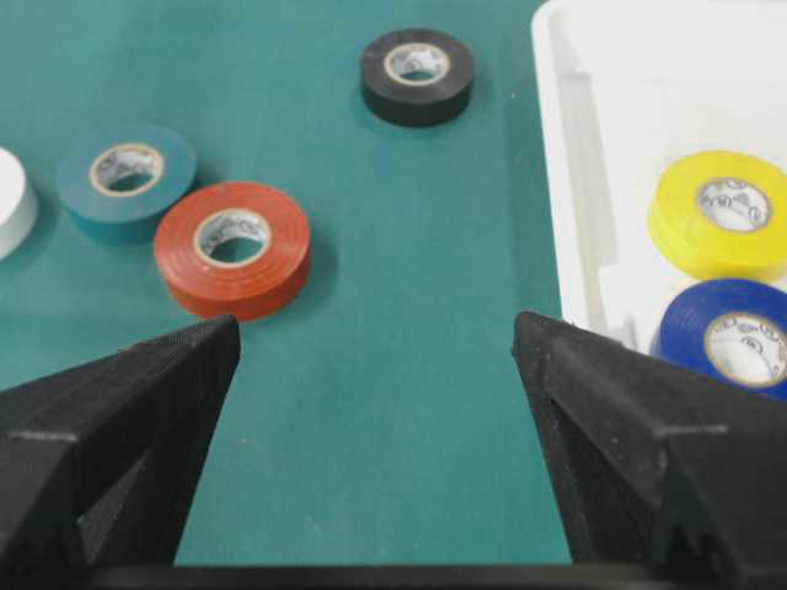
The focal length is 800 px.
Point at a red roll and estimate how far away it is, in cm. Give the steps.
Pixel: (252, 288)
Opposite edges: (155, 251), (309, 251)
Size in the image = 309 - 155 = 154 px
True size ≈ 7.1 cm
Depth = focal length × true size / size in the image = 800 × 7.1 / 154 = 36.9 cm
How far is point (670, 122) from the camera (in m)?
0.447
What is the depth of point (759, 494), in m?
0.078
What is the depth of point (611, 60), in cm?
46.5
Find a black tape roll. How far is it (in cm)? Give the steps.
Pixel: (416, 70)
Opposite edges: (362, 77), (472, 77)
Size in the image = 472 - 362 = 110 px
True size ≈ 6.2 cm
Depth = focal length × true size / size in the image = 800 × 6.2 / 110 = 45.1 cm
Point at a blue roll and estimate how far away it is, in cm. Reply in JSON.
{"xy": [124, 175], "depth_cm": 42.2}
